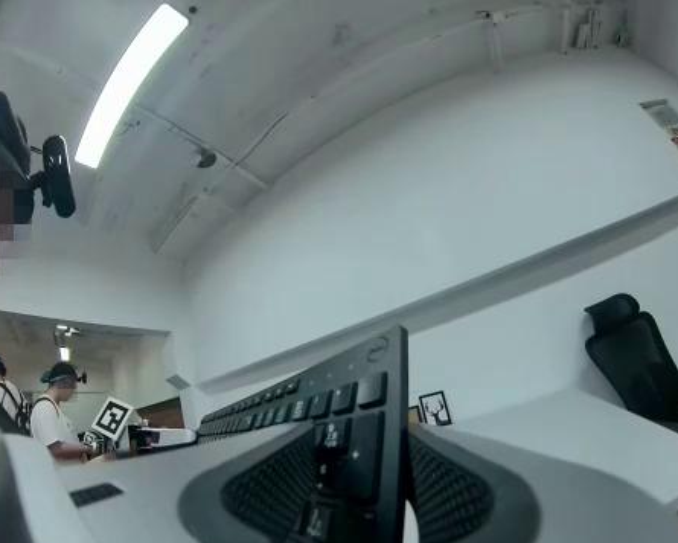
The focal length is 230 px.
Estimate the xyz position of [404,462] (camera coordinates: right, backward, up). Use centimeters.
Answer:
(2.7, -7.6, -8.3)

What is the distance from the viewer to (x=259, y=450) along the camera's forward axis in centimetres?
6.7

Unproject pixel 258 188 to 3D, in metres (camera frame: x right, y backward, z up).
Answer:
(-0.393, -1.110, 0.408)

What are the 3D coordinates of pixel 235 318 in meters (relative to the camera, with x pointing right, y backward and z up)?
(-0.574, -1.213, -0.240)

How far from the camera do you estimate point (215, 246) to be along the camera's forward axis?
1.287 meters

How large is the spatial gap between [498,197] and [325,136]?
2.420 feet

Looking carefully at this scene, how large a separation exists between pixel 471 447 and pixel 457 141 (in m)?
0.964

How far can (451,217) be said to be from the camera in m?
0.755

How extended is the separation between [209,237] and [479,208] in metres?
1.356

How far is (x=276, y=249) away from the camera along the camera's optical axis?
1101 millimetres

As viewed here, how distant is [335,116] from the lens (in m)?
0.909

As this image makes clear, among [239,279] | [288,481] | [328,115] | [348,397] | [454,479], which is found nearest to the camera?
[454,479]

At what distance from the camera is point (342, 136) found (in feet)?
3.053

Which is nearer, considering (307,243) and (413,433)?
(413,433)

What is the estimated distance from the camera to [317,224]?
1003 millimetres

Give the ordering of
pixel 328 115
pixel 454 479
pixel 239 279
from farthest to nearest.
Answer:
pixel 239 279, pixel 328 115, pixel 454 479

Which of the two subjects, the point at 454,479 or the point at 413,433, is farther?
the point at 413,433

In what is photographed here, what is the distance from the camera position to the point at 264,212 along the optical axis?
3.687ft

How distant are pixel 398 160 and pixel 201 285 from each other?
131.1 centimetres

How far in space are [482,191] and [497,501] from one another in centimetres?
90.0

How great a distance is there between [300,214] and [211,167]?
0.494 m

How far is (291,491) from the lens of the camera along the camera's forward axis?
0.235ft

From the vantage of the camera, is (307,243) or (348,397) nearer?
(348,397)
